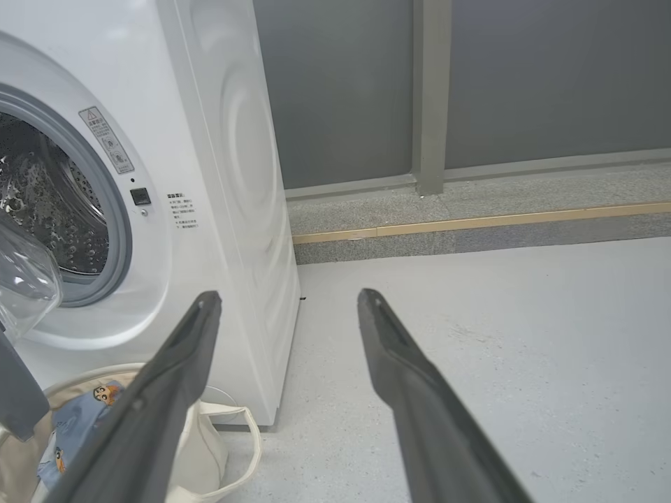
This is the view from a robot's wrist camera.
1. What's the difference between how far the kerb at 508,216 is and how far the dark drum at 33,188 is from the camera?
67.7 cm.
2. Check: the basket at 207,447 nearer than 100 cm to camera? Reply YES or NO.
YES.
3. Checking: how far is the spot at pixel 180,103 from my camera right now?
38.5 cm.
4. the depth at the spot at pixel 504,157?
146.5 cm.
5. Please tell me whether the spot at pixel 653,344 or the spot at pixel 607,258 is farther from the camera.
The spot at pixel 607,258.
